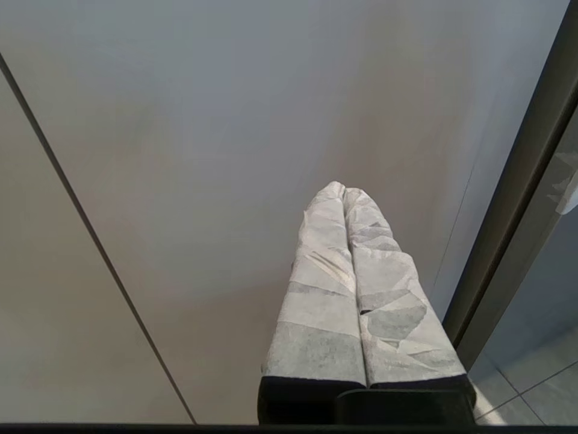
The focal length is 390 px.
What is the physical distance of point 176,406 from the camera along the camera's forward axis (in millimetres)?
642

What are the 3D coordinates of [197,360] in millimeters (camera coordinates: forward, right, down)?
(575, -132, 208)

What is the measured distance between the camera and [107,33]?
0.278 metres

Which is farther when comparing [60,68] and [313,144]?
[313,144]

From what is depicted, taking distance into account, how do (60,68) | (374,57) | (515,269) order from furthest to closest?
(515,269)
(374,57)
(60,68)

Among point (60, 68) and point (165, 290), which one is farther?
point (165, 290)

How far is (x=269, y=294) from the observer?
534 millimetres

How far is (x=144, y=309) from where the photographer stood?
1.532ft

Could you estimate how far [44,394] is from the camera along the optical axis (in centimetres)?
49.5

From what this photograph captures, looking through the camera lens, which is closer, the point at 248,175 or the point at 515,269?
the point at 248,175

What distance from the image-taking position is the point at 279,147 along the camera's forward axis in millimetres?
390

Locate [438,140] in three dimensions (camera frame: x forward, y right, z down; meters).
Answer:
(0.469, 0.182, -0.093)

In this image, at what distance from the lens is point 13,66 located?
27.2 centimetres

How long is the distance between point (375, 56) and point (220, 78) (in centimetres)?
14.7

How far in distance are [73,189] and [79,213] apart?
2.6 centimetres

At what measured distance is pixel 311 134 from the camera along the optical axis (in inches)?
15.48

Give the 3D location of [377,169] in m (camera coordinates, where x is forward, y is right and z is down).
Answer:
(0.459, 0.104, -0.056)

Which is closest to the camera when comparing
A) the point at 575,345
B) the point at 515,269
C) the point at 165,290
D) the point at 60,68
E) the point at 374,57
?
the point at 60,68

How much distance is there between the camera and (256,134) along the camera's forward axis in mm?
370

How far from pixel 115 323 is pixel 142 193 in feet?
0.616

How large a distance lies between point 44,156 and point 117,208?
0.243 feet

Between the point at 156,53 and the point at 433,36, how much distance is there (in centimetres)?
25.6

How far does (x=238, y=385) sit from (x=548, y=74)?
0.660 metres
